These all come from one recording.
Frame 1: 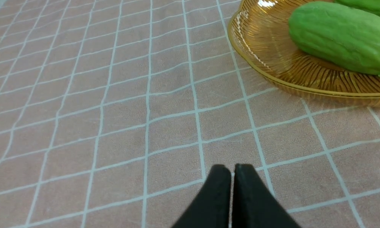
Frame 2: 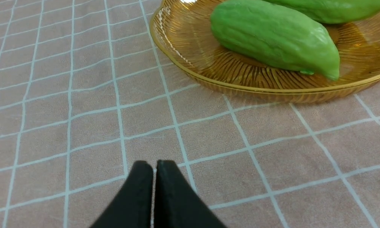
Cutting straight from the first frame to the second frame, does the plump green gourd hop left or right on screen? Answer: left
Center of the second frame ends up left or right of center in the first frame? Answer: right
